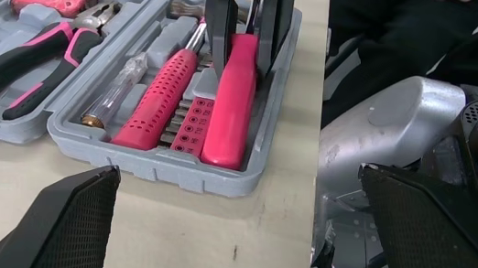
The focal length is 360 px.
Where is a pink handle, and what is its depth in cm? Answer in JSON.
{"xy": [225, 144], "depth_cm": 18.2}
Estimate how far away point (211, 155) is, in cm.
18.0
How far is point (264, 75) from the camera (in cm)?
21.0
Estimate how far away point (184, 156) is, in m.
0.18
